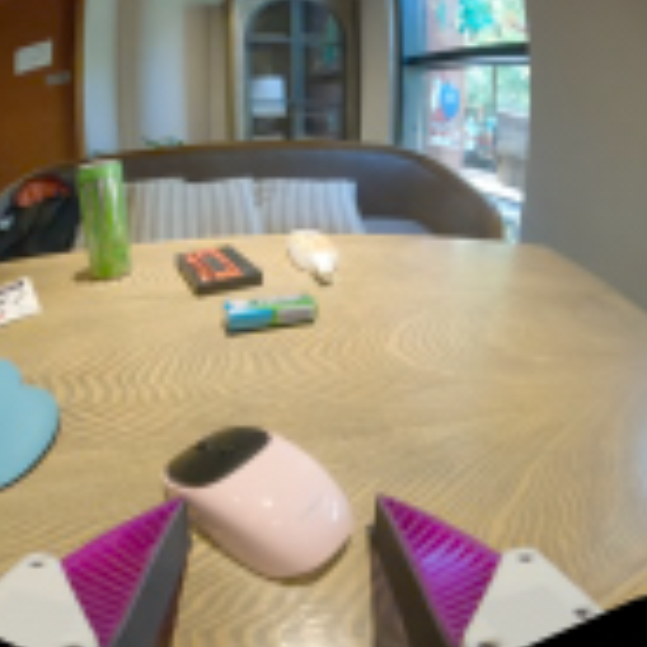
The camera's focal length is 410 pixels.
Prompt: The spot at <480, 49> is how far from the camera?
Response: 1.46 m

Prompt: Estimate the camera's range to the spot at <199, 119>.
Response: 2.53 m

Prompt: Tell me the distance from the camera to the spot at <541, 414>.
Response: 0.28 m

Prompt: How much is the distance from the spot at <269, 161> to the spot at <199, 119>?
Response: 1.52 m

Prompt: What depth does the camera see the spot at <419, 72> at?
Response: 2.03 m

